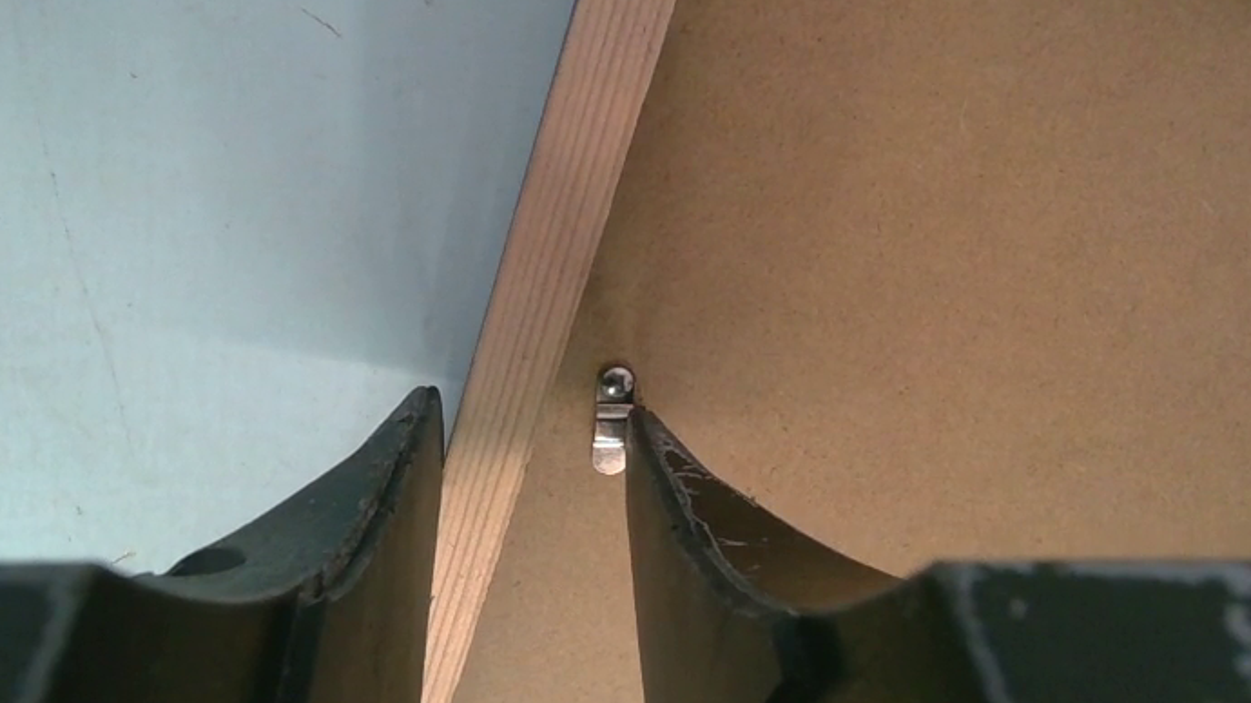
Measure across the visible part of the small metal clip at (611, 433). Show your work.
Physical size ≈ 2.3 cm
Endpoints: (609, 474), (616, 365)
Size in the image = √((616 - 609)² + (474 - 365)²) = 109 px
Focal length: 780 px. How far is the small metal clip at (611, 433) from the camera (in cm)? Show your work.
Depth = focal length · physical size / size in the image = 780 · 2.3 / 109 = 16.5 cm
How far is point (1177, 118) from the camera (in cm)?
14.6
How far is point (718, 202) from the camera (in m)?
0.148
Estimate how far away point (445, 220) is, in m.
0.148
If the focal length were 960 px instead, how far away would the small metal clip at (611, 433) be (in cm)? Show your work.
Depth = focal length · physical size / size in the image = 960 · 2.3 / 109 = 20.3 cm
